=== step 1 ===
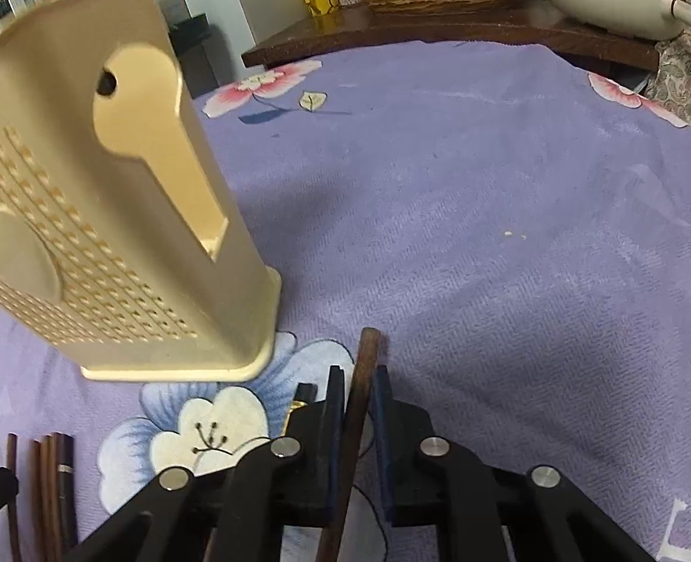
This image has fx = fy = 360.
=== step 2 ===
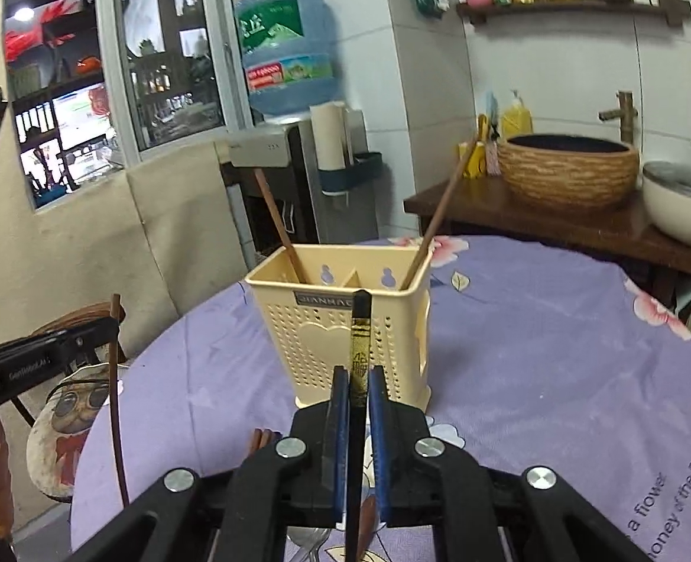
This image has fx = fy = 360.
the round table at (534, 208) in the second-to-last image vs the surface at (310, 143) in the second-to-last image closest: the round table at (534, 208) in the second-to-last image
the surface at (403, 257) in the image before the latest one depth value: 0.172 metres
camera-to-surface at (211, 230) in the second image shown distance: 1.127 metres
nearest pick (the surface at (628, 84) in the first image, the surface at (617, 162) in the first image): the surface at (617, 162) in the first image
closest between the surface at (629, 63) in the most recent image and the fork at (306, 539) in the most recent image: the fork at (306, 539) in the most recent image
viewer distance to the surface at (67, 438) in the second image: 0.473 metres
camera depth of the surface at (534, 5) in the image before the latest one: 0.514 metres
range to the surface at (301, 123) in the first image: 0.299 metres
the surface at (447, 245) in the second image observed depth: 0.646 metres
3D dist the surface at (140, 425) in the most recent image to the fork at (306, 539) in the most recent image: 0.256 metres
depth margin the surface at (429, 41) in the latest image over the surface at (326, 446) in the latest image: 0.818 metres
